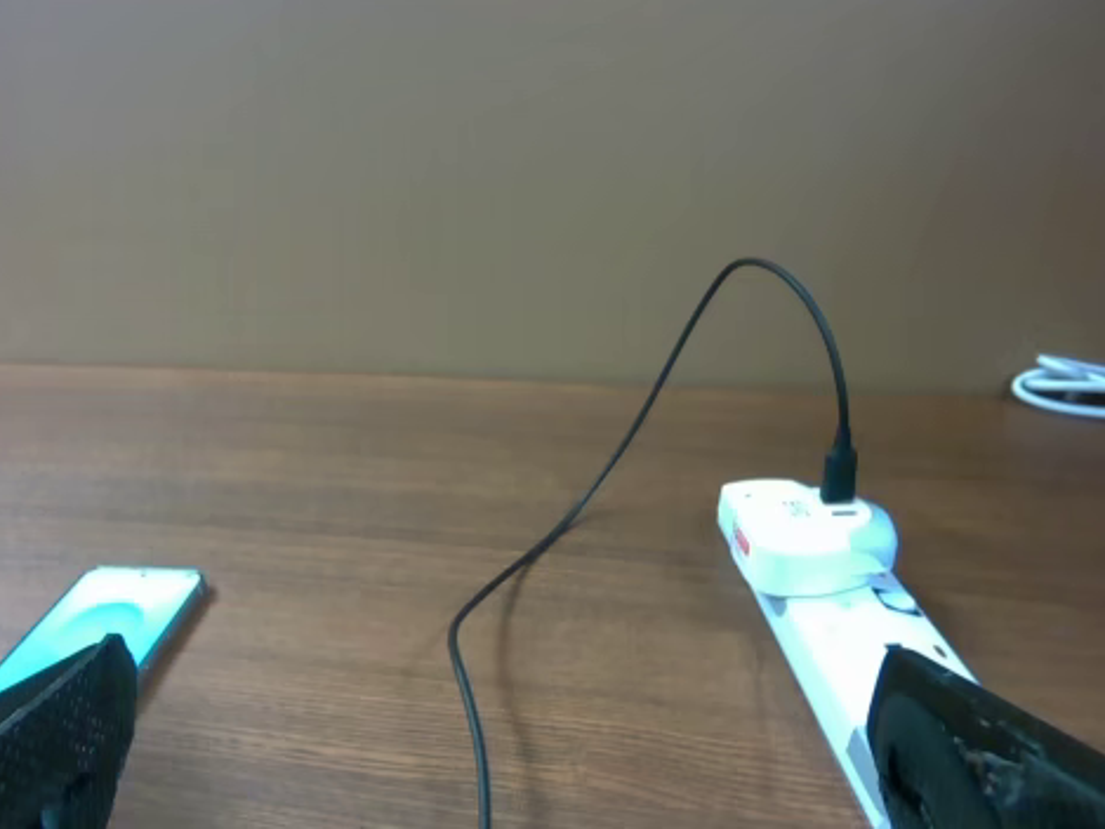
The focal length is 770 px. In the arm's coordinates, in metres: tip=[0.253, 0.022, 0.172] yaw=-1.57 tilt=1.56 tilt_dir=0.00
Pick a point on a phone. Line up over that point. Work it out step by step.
Phone: pixel (130, 601)
Spot straight below the gripper: below the image
Offset right in the image ≈ -0.193 m
Offset up in the image ≈ 0.231 m
Image right, in the arm's axes = (cos(yaw), sin(yaw)) = (cos(-1.57), sin(-1.57)) = (0.001, -1.000)
Image up, in the arm's axes = (-sin(yaw), cos(yaw)) = (1.000, 0.001)
Move = offset right * image right + offset up * image up = -0.193 * (0.001, -1.000) + 0.231 * (1.000, 0.001) = (0.231, 0.193) m
New position = tip + move = (0.253, 0.022) + (0.231, 0.193) = (0.484, 0.215) m
Distance to move = sqrt(0.231^2 + 0.193^2) = 0.301 m
Already lined up (within 0.02 m)? 0.301 >= 0.02, so no
